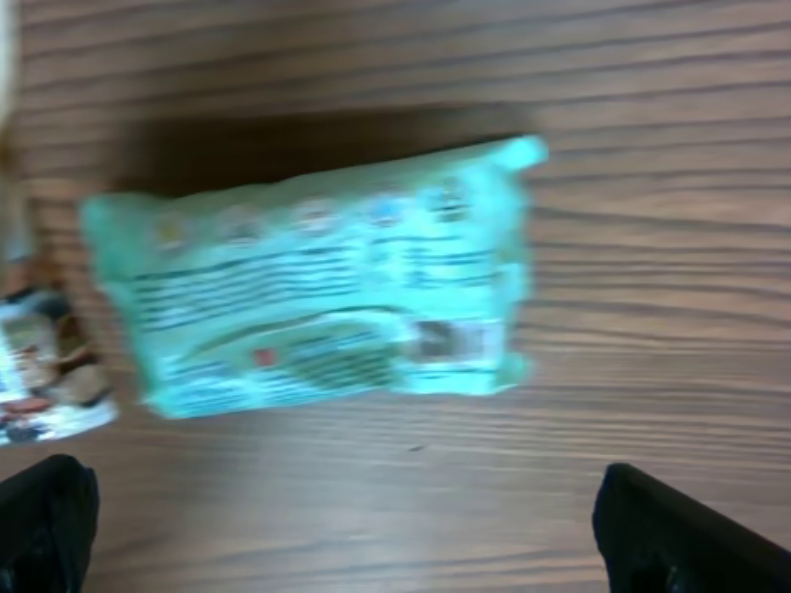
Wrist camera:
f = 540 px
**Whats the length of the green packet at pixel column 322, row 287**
About 11.9 cm, I think.

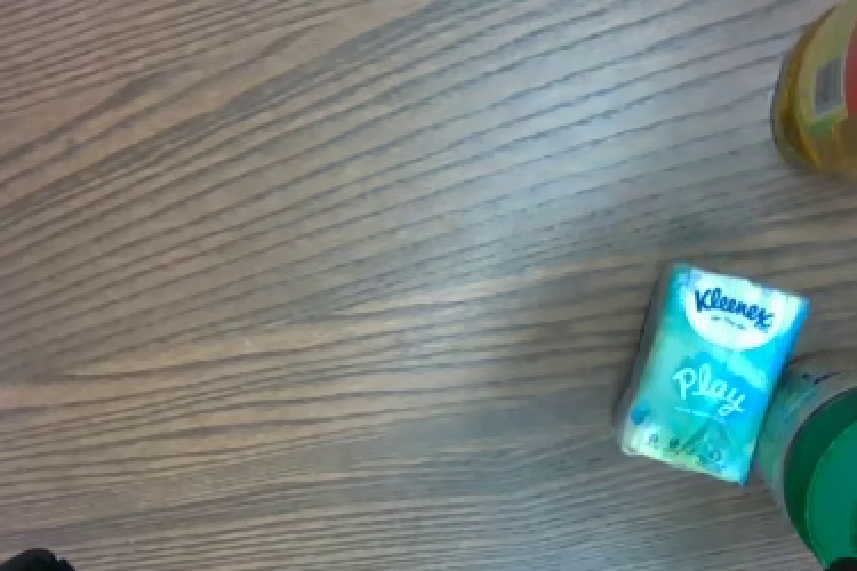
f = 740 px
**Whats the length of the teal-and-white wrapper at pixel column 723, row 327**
About 7.2 cm, I think.

